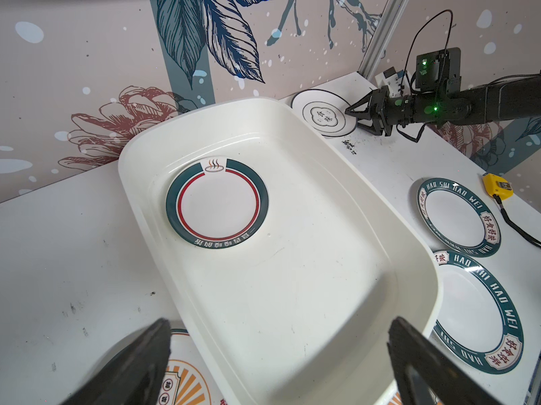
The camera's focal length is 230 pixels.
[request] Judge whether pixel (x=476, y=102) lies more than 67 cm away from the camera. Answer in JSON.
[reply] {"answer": false}
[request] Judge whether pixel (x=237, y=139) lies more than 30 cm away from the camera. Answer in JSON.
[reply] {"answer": true}
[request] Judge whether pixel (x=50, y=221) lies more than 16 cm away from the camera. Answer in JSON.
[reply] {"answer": true}
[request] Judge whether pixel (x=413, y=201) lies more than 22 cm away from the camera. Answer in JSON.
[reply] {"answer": true}
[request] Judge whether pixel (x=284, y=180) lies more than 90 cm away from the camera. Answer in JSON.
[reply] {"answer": false}
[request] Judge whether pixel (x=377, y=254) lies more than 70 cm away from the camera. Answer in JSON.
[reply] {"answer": false}
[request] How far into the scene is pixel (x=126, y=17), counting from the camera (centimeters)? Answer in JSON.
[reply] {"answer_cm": 33.3}
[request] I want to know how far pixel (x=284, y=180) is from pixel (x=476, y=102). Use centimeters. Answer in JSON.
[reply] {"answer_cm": 35.7}
